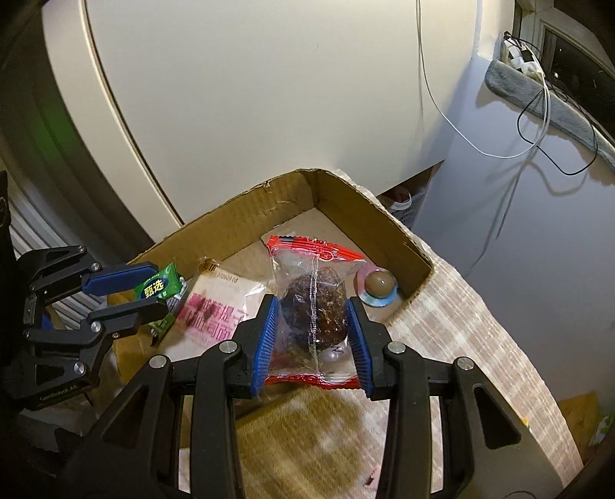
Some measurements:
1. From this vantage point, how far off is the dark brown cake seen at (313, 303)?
4.0 in
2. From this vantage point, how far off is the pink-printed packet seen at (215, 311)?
6.7 in
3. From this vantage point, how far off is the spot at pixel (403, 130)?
14.5 in
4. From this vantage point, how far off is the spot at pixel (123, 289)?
4.8 in
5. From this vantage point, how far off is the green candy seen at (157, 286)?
4.9 in
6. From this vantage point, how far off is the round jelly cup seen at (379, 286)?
8.0 in
